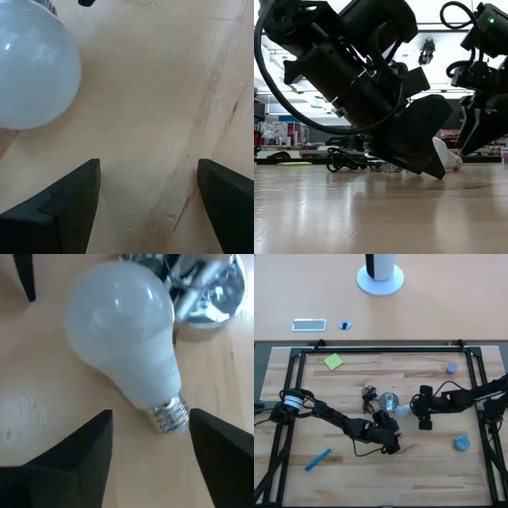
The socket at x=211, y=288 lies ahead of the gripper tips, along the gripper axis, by 82mm.
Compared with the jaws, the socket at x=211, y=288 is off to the right.
